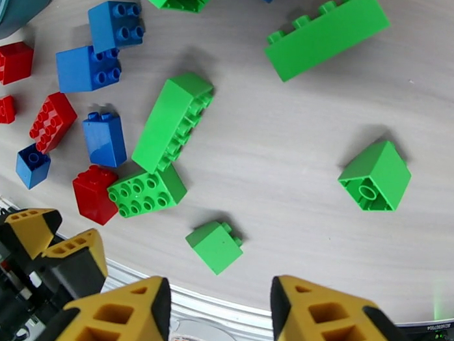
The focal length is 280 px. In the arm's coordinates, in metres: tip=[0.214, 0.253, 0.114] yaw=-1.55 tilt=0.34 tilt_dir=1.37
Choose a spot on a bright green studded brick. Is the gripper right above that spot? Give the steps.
Bright green studded brick: at (376, 178)
Spot straight below the gripper: (279, 169)
Gap right in the picture: about 0.057 m
Gap up in the picture: about 0.016 m (as if seen from straight overhead; perspective puts the point's pixel below the landing spot)
Picture right, in the arm's axes = (cos(yaw), sin(yaw)) = (cos(-1.55), sin(-1.55)) = (0.021, -1.000)
Picture up, in the arm's axes = (-sin(yaw), cos(yaw)) = (1.000, 0.021)
Move = gap right * picture right + gap up * picture up = 0.057 * (0.021, -1.000) + 0.016 * (1.000, 0.021) = (0.017, -0.057) m
New position = tip + move = (0.214, 0.253) + (0.017, -0.057) = (0.231, 0.196) m
Distance to move = sqrt(0.017^2 + (-0.057)^2) = 0.059 m
Lined up (within 0.02 m)? 0.059 >= 0.02, so no
